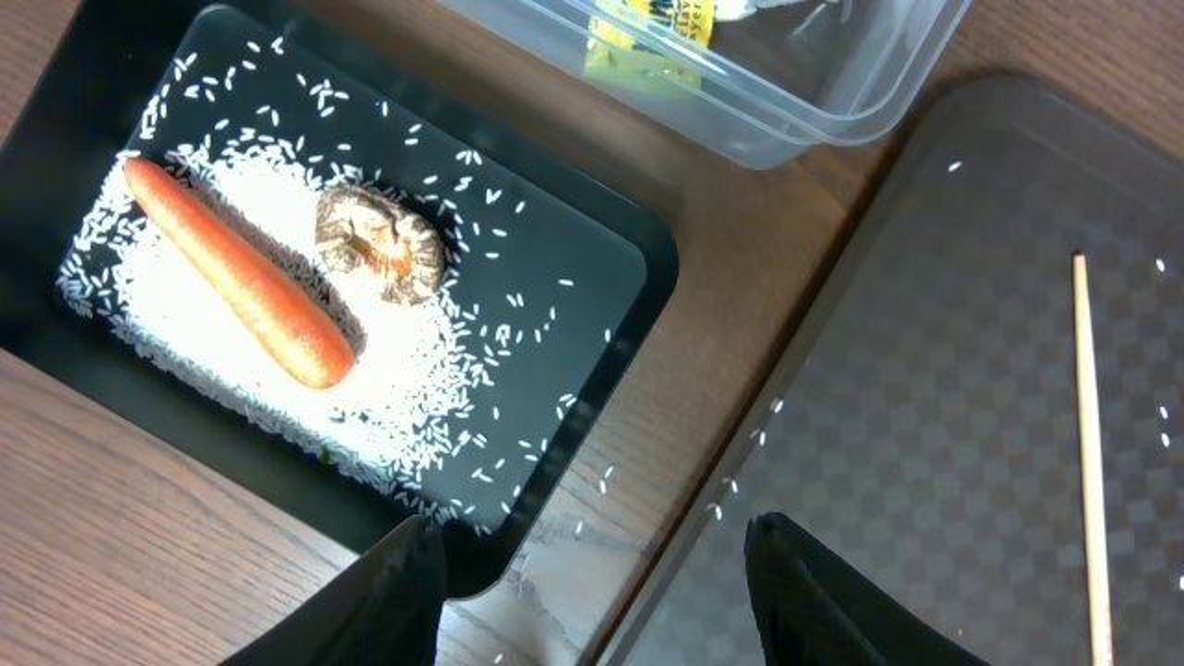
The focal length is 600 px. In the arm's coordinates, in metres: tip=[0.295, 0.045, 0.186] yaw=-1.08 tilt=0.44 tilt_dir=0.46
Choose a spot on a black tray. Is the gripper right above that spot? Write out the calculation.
Black tray: pixel (100, 82)
Where the gripper would land: (587, 396)
Offset right in the image ≈ -0.221 m
Offset up in the image ≈ 0.141 m
Image right, in the arm's axes = (cos(yaw), sin(yaw)) = (cos(-1.08), sin(-1.08)) = (0.471, -0.882)
Image up, in the arm's axes = (-sin(yaw), cos(yaw)) = (0.882, 0.471)
Move = offset right · image right + offset up · image up = -0.221 · (0.471, -0.882) + 0.141 · (0.882, 0.471) = (0.020, 0.261) m
New position = tip + move = (0.295, 0.045) + (0.020, 0.261) = (0.315, 0.306) m
Length of the move = √(0.020² + 0.261²) = 0.262 m
Lined up (within 0.02 m)? 0.262 ≥ 0.02, so no
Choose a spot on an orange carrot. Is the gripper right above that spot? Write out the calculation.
Orange carrot: pixel (289, 324)
Where the gripper would land: (587, 396)
Offset right in the image ≈ -0.131 m
Offset up in the image ≈ 0.034 m
Image right, in the arm's axes = (cos(yaw), sin(yaw)) = (cos(-1.08), sin(-1.08)) = (0.471, -0.882)
Image up, in the arm's axes = (-sin(yaw), cos(yaw)) = (0.882, 0.471)
Move = offset right · image right + offset up · image up = -0.131 · (0.471, -0.882) + 0.034 · (0.882, 0.471) = (-0.032, 0.132) m
New position = tip + move = (0.295, 0.045) + (-0.032, 0.132) = (0.263, 0.177) m
Length of the move = √((-0.032)² + 0.132²) = 0.136 m
Lined up (within 0.02 m)? 0.136 ≥ 0.02, so no
